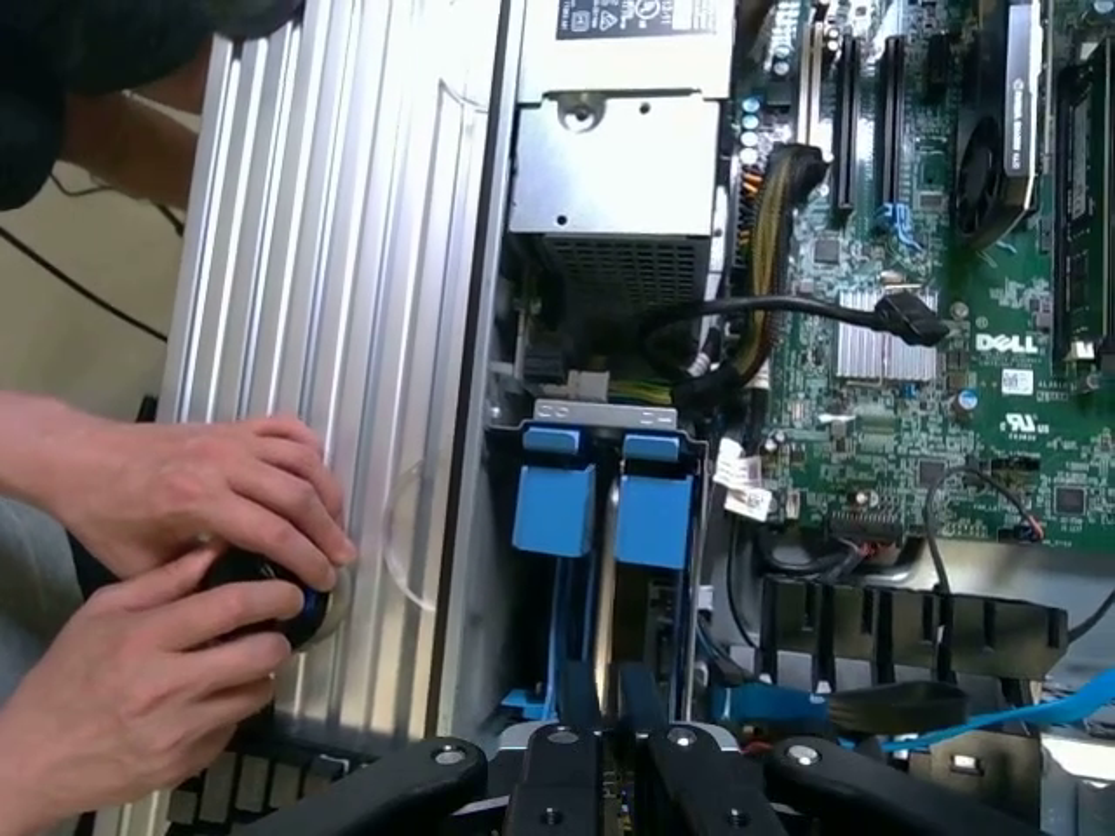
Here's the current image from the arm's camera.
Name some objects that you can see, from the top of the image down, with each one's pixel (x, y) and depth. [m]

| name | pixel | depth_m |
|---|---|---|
| black cable connector | [810, 168] | 0.274 |
| black cable connector | [903, 314] | 0.257 |
| silver heatsink | [863, 352] | 0.323 |
| black cable connector | [708, 392] | 0.275 |
| green motherboard | [861, 424] | 0.329 |

